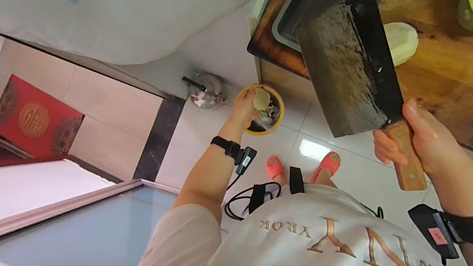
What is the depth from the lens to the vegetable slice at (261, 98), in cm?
59.2
